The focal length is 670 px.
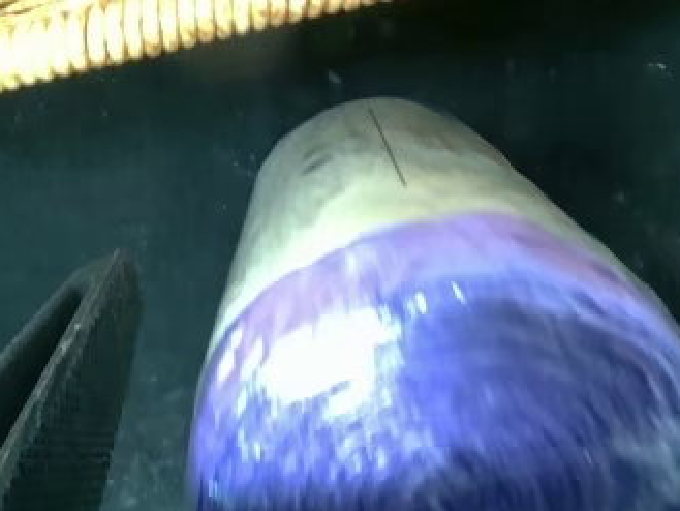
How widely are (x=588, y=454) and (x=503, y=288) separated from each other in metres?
0.021

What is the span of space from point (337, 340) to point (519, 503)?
0.027 m

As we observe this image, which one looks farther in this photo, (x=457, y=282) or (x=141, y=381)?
(x=141, y=381)

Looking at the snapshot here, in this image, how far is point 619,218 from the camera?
185 millimetres

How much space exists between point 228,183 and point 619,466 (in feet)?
0.416

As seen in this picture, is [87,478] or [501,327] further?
[87,478]

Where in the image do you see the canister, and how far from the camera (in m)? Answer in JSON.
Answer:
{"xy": [449, 433], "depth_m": 0.070}

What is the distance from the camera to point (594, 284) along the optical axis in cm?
6.8

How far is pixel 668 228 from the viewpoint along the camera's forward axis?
18.7 cm

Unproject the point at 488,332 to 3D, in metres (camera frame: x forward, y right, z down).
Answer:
(0.068, 0.015, 0.008)

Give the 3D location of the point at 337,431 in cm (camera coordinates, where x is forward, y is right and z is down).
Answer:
(7.1, 0.0, 1.9)

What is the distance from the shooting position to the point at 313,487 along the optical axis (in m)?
0.072

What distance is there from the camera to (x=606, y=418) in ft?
0.229

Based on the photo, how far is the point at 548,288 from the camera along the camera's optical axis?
6.8 centimetres

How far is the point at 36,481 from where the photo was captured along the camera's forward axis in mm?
78

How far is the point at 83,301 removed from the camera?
3.99 inches

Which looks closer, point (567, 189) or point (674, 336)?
point (674, 336)

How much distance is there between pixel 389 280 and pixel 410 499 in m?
0.024
